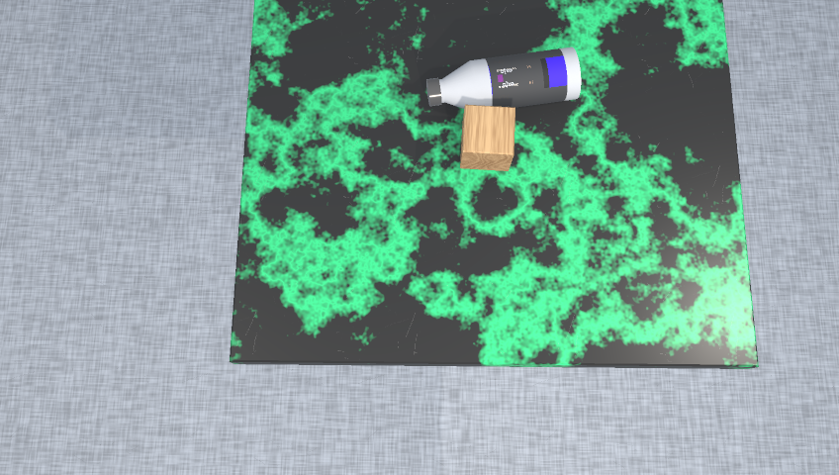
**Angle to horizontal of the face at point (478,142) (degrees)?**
0°

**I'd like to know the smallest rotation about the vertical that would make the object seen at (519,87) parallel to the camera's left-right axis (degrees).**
8°

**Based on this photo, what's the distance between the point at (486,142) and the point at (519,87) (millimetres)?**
75 mm

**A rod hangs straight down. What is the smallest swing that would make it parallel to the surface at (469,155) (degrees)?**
2°

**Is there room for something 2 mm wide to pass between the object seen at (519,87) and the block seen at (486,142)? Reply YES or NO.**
YES

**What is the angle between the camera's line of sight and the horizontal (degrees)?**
76°

